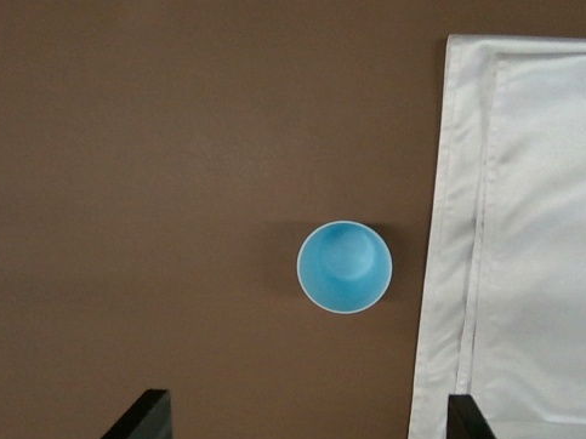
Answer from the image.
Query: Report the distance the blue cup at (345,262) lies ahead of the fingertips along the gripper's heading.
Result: 299 mm
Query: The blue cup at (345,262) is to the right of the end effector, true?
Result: yes
